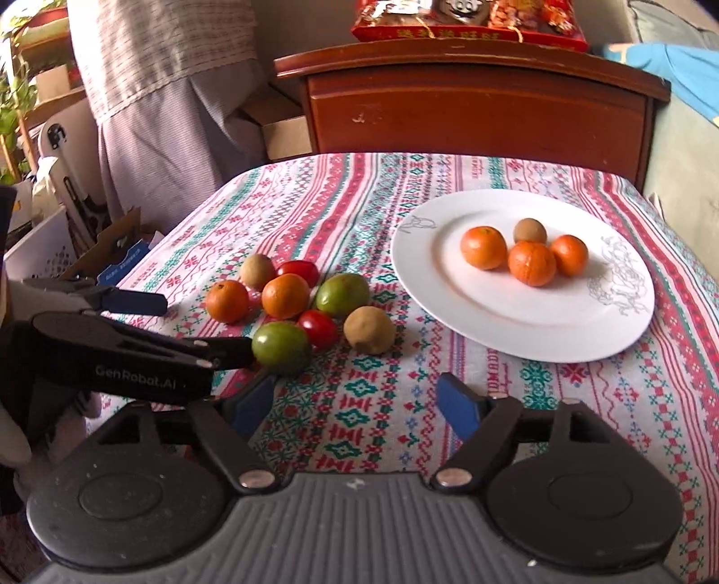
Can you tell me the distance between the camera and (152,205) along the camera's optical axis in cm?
54.5

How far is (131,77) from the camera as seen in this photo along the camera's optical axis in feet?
1.256

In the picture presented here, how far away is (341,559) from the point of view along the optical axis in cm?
3.9

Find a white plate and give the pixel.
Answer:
[449, 296]

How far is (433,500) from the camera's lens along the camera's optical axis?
51 mm

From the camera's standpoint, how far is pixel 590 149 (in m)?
0.301

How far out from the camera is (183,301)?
24.8cm

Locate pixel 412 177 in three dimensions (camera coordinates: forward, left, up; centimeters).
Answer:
(36.1, -6.6, 14.3)

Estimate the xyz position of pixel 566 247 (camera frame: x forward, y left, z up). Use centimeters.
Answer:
(19.5, -14.5, 3.8)

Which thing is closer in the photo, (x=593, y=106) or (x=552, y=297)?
(x=552, y=297)

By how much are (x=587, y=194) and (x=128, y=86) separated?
721mm

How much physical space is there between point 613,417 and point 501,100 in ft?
1.113

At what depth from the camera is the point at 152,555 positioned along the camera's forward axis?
3.2 centimetres

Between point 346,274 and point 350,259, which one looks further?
point 350,259

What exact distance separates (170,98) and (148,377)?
1.817ft

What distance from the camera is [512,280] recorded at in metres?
0.209

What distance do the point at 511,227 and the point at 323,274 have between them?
16.3cm
